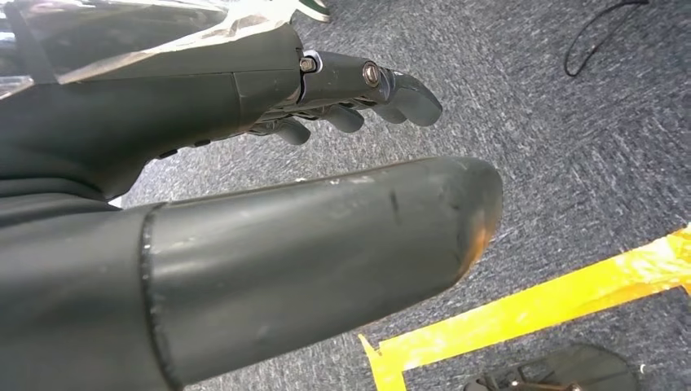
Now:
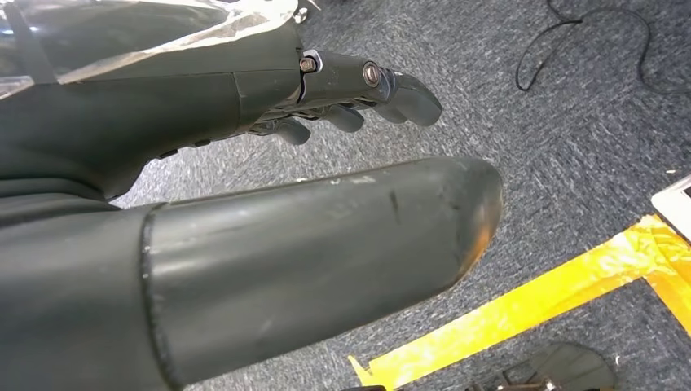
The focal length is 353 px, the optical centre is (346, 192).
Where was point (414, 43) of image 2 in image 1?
[454, 17]
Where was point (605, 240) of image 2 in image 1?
[643, 244]
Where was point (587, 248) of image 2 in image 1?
[622, 250]
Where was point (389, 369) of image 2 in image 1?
[398, 351]
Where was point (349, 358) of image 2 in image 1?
[360, 336]
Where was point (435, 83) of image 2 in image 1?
[473, 62]
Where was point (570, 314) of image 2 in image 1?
[596, 317]
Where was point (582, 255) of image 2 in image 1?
[615, 257]
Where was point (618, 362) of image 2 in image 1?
[642, 370]
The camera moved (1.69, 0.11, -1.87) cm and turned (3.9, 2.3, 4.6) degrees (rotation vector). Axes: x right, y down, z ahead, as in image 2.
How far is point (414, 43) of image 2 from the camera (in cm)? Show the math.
Match in image 1: (454, 17)
Lens distortion: small
With the camera's turn undone = (454, 17) rotated by (-3.9, -2.3, -4.6) degrees = (423, 41)
Disparity in x = 423 - 414 = 9 px, too small to triangulate
Depth by eye: about 79.5 cm
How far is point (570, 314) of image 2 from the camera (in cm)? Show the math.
Match in image 1: (596, 317)
Lens distortion: small
With the camera's turn undone = (596, 317) rotated by (-3.9, -2.3, -4.6) degrees = (591, 321)
Disparity in x = 591 - 570 = 21 px
Pixels from centre = 591 - 346 = 245 px
Depth = (focal length * move right - pixels from centre * move ahead) / disparity = (353 * 1.69 - 245 * (-1.87)) / 21 = (596.57 - (-458.15)) / 21 = 1054.72 / 21 = 50.2 cm
